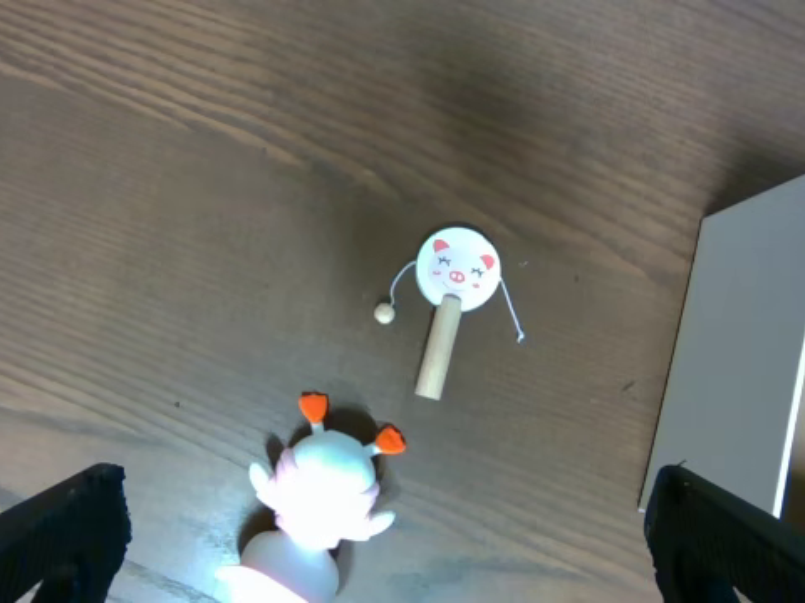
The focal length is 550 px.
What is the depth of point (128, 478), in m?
0.306
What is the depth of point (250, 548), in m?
0.276
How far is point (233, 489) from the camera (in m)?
0.309
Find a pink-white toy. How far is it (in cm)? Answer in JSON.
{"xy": [321, 486], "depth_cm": 26.8}
